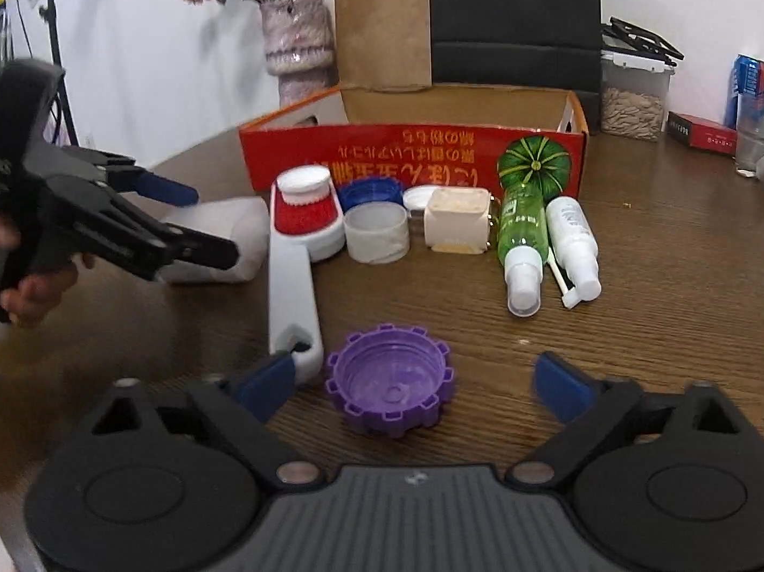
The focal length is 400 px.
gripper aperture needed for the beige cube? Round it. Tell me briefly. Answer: It measures about 4 cm.
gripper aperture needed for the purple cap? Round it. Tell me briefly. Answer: It measures about 5 cm.
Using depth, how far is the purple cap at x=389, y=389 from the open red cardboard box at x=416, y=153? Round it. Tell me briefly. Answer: ~21 cm
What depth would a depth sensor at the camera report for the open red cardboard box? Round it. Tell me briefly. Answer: Depth: 32 cm.
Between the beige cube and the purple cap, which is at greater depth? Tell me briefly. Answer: The beige cube lies farther out.
